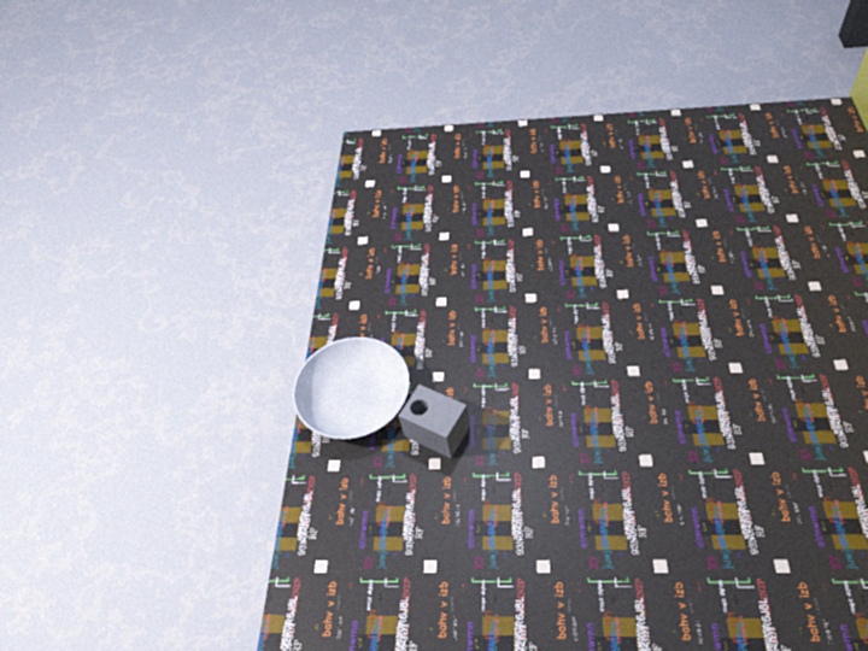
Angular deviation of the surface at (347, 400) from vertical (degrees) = 90
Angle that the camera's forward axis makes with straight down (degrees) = 37
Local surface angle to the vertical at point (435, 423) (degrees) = 89
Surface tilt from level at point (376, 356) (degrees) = 42
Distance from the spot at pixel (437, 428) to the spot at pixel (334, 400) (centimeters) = 21
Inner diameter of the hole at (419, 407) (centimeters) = 3
